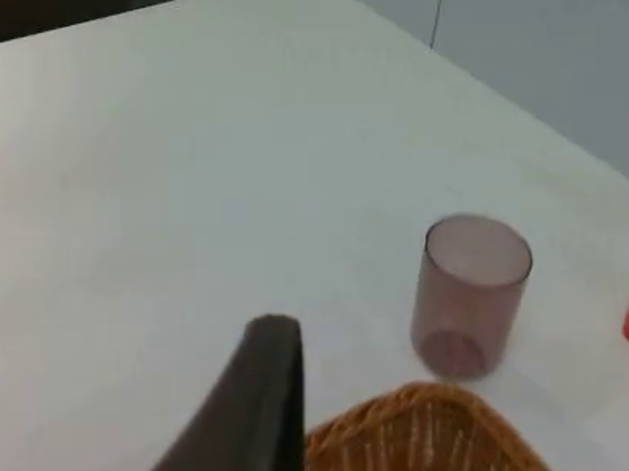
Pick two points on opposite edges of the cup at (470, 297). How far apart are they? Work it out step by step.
Real size: about 6.4 cm
Edges: (417, 289), (518, 306)
Size in the image = sqrt((518 - 417)^2 + (306 - 289)^2) = 102 px
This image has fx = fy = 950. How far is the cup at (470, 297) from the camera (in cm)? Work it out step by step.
Distance = focal length * real size / size in the image = 950 * 6.4 / 102 = 59.6 cm
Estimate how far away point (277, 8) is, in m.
1.073
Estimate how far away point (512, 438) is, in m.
0.531
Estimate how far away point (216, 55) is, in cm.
97.3
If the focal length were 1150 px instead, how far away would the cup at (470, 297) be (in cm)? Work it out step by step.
Distance = focal length * real size / size in the image = 1150 * 6.4 / 102 = 72.2 cm
